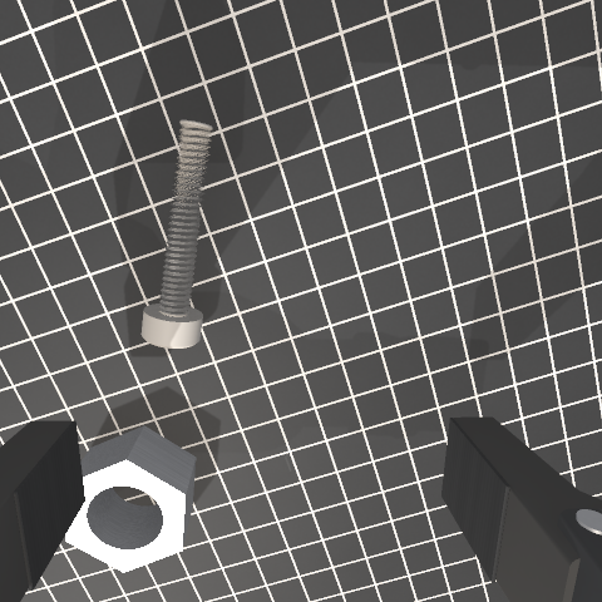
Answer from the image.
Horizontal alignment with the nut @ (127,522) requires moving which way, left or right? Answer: Left
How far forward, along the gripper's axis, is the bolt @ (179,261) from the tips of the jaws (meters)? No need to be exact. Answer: 0.02 m
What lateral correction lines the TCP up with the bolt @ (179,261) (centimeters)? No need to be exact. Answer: Left: 2 cm
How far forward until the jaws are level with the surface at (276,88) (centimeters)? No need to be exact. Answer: 3 cm
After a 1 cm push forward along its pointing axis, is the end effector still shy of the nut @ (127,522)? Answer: Yes
